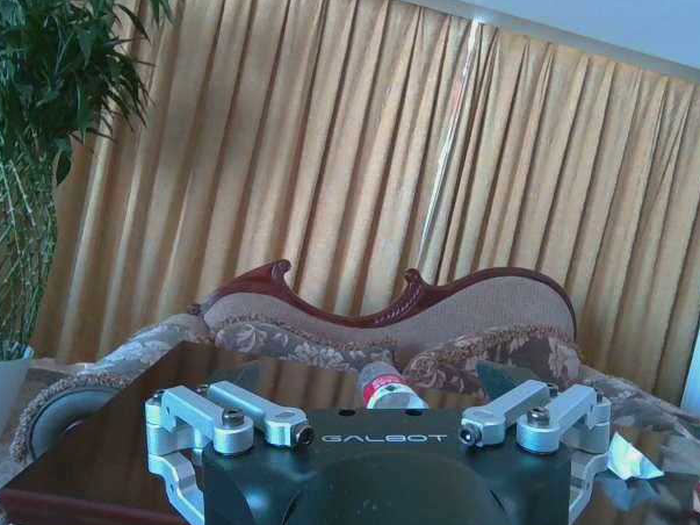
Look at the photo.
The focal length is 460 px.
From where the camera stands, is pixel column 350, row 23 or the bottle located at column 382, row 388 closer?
The bottle located at column 382, row 388.

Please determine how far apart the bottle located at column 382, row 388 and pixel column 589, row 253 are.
Roughly 2.5m.

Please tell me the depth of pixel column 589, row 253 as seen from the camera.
Roughly 2.7m.

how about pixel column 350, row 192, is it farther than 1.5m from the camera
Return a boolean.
True

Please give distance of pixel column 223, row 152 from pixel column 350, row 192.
Roughly 0.7m.

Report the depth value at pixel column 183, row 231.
Roughly 2.4m.

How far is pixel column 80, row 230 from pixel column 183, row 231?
Roughly 0.5m.

